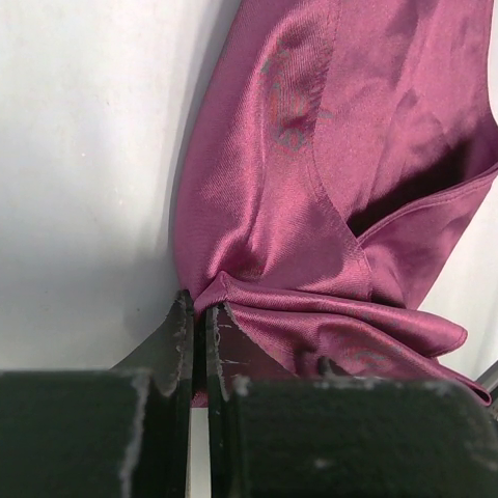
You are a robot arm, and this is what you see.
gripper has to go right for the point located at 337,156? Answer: Yep.
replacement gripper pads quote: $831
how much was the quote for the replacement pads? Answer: $831
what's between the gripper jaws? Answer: a fold of the maroon fabric
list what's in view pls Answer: A shiny maroon piece of fabric with stitched seams, black gripper jaws, a pale surface and part of a dark object at the right edge.
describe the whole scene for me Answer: A shiny maroon piece of sewn fabric lies creased and folded against a pale, plain surface. Worn black gripper jaws at the bottom are pinching part of it. A bit of something dark shows at the right edge.
